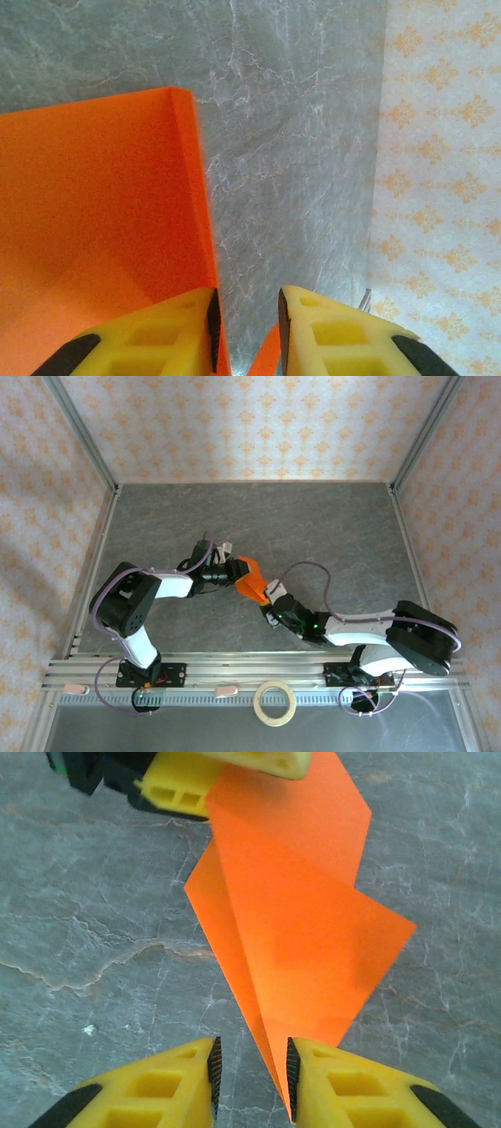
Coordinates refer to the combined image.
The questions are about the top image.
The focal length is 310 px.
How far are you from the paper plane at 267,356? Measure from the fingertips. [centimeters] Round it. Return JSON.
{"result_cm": 18}
